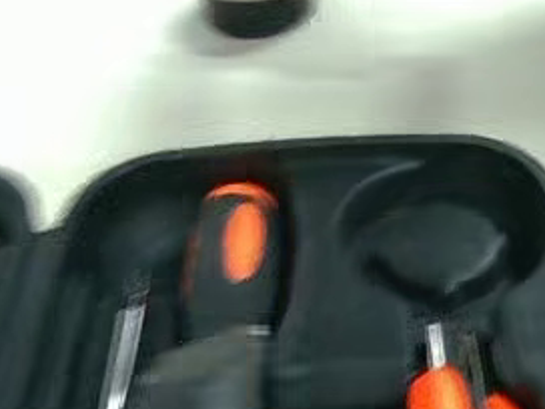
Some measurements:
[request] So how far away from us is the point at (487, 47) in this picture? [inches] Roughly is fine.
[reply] It's 13 inches away.
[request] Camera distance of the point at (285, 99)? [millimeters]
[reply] 319 millimeters or so.
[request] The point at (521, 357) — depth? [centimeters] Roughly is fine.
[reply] It's roughly 18 centimeters from the lens.
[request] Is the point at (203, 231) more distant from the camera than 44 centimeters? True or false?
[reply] false
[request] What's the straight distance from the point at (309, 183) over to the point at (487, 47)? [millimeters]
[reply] About 129 millimeters, straight-line.
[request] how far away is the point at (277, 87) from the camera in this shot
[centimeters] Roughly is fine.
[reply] 33 centimeters, roughly.
